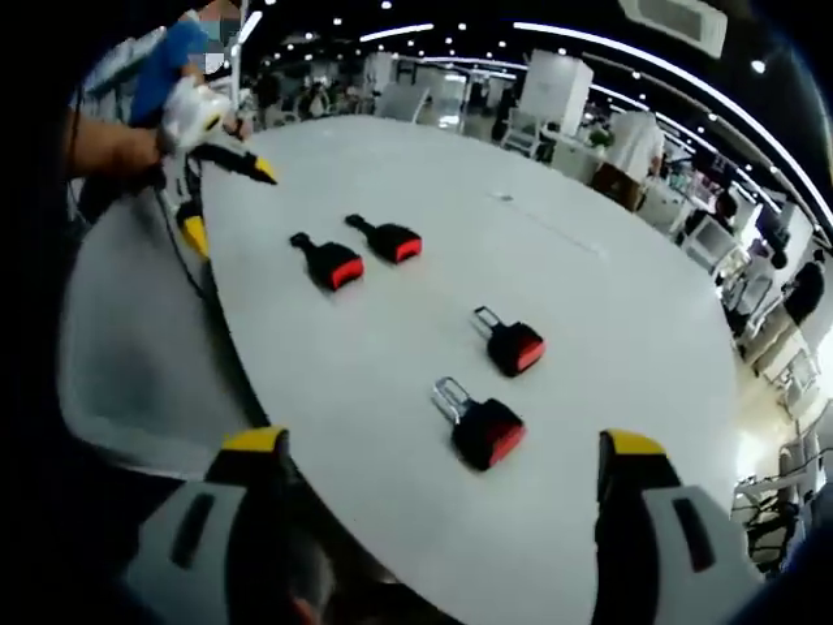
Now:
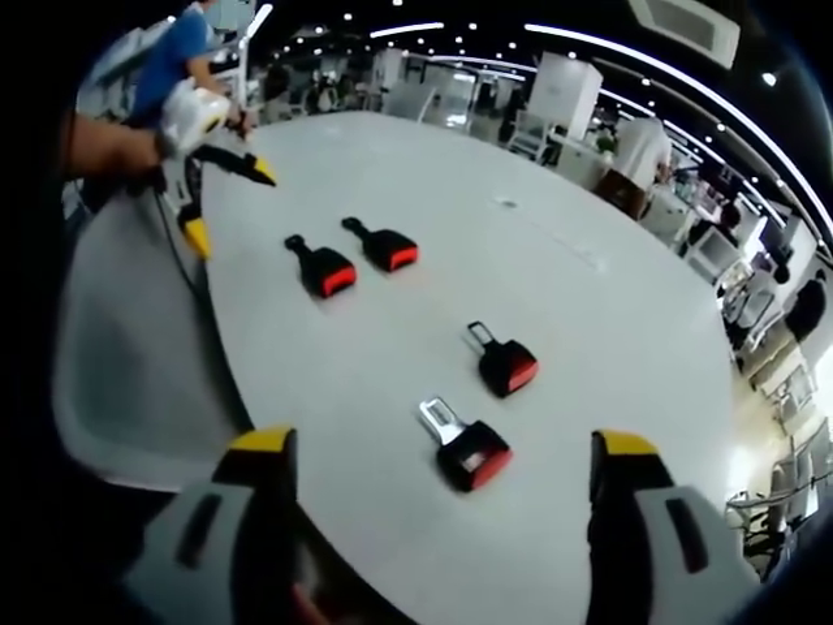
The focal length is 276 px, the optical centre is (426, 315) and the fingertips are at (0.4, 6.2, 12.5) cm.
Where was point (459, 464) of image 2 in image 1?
[474, 442]
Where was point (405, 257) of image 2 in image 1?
[410, 249]
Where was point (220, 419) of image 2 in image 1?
[232, 411]
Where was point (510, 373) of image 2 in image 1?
[518, 353]
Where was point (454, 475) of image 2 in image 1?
[470, 453]
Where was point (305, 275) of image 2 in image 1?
[312, 269]
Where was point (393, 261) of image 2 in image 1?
[399, 253]
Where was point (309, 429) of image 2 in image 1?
[321, 415]
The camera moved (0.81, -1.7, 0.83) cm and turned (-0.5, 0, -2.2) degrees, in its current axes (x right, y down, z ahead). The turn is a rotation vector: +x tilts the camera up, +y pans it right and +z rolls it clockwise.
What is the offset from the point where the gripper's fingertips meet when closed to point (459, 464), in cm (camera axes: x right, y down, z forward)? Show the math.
In image 1: (474, 442)
Lens distortion: too large to triangulate
Depth by eye ≈ 18.6 cm
Right of the camera ≈ 2.4 cm
Down from the camera ≈ 11.3 cm
From the fingertips = (right, down, depth) - fingertips = (2.4, 11.3, 18.6) - (0.4, 6.2, 12.5) = (2.0, 5.1, 6.1) cm
Between the fingers? no
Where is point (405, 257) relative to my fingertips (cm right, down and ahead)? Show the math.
In image 1: (410, 249)
Lens distortion: too large to triangulate
Depth by eye ≈ 34.7 cm
Right of the camera ≈ -2.7 cm
Down from the camera ≈ -7.5 cm
From the fingertips = (right, down, depth) - fingertips = (-2.7, -7.5, 34.7) - (0.4, 6.2, 12.5) = (-3.1, -13.7, 22.2) cm
Between the fingers? no
